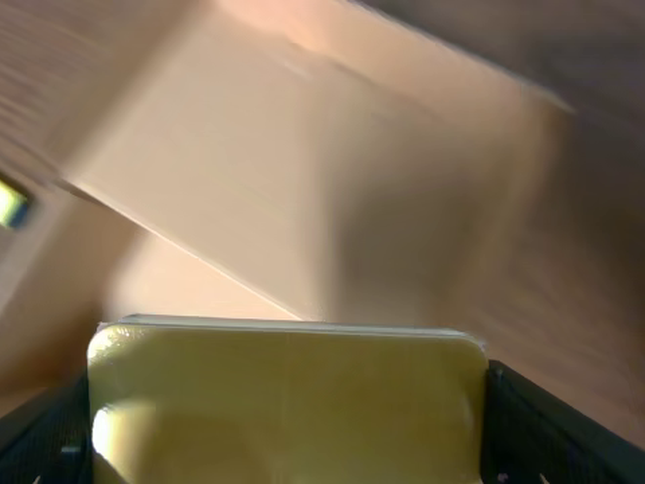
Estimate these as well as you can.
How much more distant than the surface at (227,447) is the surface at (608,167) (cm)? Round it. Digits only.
23
